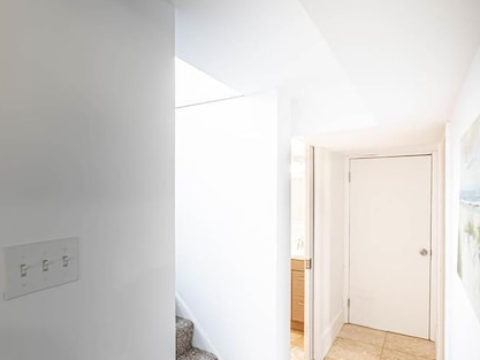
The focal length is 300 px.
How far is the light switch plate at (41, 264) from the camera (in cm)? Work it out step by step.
Edges: (4, 274), (79, 262)
True span: about 18.5 cm
Span in the image = sqrt((79 - 4)^2 + (274 - 262)^2) = 76 px
Depth = focal length * true span / span in the image = 300 * 18.5 / 76 = 73.0 cm
